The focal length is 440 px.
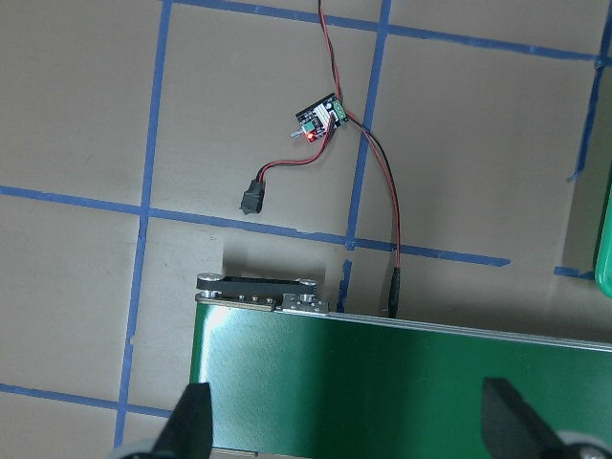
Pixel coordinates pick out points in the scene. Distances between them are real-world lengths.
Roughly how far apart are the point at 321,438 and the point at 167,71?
0.43 m

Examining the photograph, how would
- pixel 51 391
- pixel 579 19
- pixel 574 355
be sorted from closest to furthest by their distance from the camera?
pixel 574 355, pixel 579 19, pixel 51 391

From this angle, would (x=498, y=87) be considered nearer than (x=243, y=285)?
No

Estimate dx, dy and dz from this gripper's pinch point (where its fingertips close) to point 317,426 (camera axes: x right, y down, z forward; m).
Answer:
(-0.003, 0.137, 0.283)

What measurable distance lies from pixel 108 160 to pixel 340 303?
0.31m

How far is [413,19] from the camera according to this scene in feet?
1.60

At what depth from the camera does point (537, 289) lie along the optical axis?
1.675 feet

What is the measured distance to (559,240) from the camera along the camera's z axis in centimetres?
50.6

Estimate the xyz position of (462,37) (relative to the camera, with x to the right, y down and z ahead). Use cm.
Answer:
(16.9, -21.3, 48.8)

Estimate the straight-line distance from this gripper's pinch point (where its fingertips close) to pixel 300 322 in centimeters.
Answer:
28.1

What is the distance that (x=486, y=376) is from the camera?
0.43m

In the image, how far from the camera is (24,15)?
0.49 meters

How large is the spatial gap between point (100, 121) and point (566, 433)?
0.59 m

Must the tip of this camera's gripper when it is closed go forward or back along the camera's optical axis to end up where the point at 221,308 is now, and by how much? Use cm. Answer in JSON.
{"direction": "forward", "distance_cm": 28.1}

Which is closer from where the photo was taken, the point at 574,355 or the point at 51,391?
the point at 574,355

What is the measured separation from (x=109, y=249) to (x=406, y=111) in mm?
376

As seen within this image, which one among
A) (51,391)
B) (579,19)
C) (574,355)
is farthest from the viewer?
(51,391)

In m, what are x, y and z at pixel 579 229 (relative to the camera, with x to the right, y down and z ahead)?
(0.308, -0.002, 0.504)

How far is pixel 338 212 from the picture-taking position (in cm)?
50.7

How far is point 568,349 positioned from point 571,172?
0.20m

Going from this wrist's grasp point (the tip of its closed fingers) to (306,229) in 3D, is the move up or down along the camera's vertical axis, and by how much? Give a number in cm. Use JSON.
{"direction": "up", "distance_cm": 6.0}

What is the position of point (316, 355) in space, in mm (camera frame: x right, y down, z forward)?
(8, 123, 439)

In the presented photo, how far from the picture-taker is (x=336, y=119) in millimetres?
486

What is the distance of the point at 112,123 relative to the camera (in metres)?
0.50

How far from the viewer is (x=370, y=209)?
1.661 feet

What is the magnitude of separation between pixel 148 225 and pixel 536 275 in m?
0.45

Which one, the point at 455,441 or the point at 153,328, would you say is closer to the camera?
the point at 455,441
